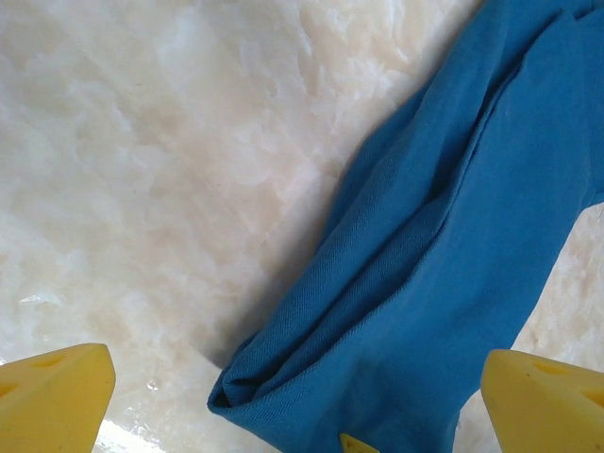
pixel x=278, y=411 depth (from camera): 7.9 inches
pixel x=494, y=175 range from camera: 12.4 inches
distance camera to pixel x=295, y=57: 9.1 inches
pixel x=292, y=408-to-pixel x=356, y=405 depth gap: 2.8 inches
